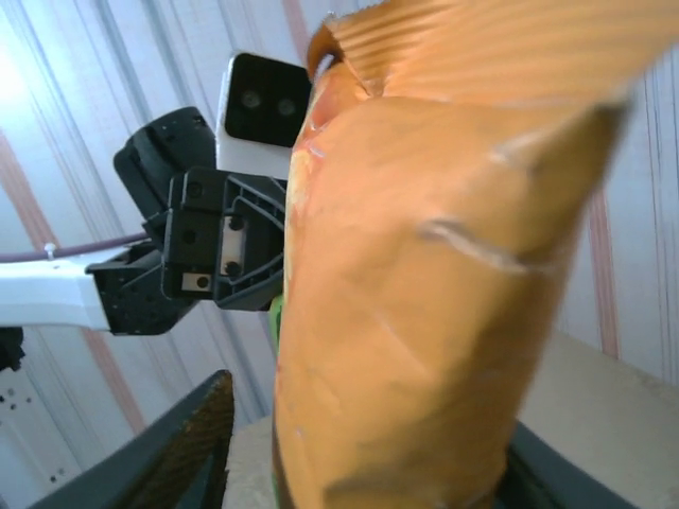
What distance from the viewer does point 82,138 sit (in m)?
0.632

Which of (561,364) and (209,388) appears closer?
(209,388)

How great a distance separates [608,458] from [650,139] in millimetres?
395

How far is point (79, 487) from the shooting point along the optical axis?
0.180 ft

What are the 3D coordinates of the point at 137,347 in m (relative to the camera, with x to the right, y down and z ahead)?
(-0.371, 0.177, 0.772)

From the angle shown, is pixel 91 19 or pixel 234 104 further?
pixel 91 19

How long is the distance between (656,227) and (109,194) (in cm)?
78.4

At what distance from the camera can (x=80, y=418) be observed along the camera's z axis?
76.9 cm

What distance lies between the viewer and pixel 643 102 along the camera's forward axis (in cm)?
49.6

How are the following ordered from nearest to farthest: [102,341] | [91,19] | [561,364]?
1. [91,19]
2. [561,364]
3. [102,341]

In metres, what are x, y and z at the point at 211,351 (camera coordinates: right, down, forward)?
(-0.244, 0.194, 0.812)

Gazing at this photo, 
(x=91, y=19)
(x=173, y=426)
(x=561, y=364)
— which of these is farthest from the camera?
(x=561, y=364)

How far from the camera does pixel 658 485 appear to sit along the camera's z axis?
1.531ft

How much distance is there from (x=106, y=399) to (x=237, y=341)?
0.848 feet

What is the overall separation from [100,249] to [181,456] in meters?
0.328

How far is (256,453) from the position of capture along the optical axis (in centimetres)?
70.8

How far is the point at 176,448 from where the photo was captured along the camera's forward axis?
0.067 m

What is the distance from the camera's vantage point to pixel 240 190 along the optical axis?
194 millimetres

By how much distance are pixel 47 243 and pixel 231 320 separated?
332 mm

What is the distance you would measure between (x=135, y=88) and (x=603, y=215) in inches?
28.51

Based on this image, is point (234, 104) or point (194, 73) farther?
point (194, 73)

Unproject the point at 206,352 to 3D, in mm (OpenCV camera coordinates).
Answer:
(-254, 196, 810)

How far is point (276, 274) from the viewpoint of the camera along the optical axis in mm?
179
